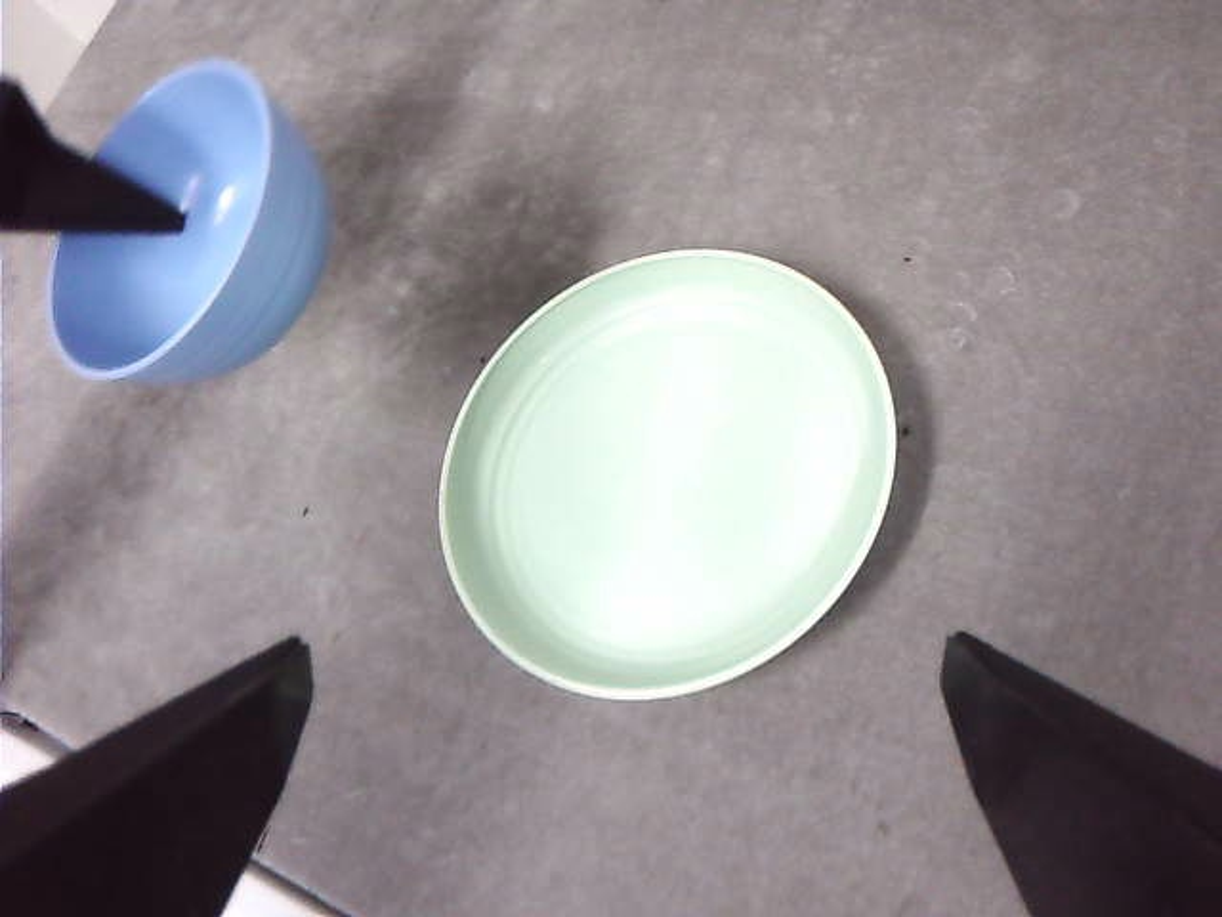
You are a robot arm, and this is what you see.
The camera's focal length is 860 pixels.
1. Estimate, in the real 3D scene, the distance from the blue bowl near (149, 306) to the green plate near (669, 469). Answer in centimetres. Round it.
24 cm.
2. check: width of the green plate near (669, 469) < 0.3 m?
Yes.
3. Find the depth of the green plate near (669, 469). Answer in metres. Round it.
0.37 m.
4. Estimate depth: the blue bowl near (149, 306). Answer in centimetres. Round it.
38 cm.
